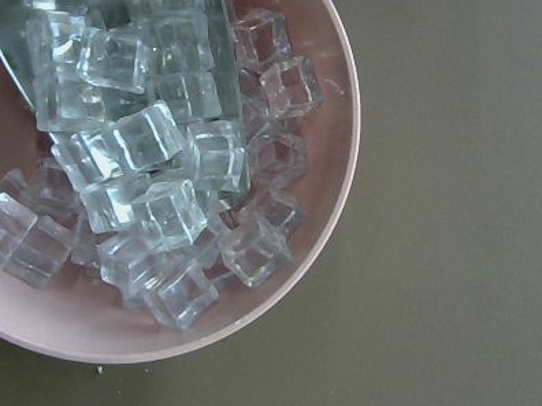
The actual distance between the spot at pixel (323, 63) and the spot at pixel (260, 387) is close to 18.4 cm.
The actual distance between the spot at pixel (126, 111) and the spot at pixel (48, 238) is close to 7.5 cm.
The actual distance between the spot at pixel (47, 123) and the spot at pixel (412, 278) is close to 20.9 cm.
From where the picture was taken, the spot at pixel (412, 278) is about 35.6 cm away.
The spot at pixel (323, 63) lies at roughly 28.5 cm from the camera.
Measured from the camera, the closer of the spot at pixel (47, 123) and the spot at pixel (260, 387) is the spot at pixel (47, 123).
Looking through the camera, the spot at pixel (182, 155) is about 26.6 cm away.
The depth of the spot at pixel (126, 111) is 26.7 cm.
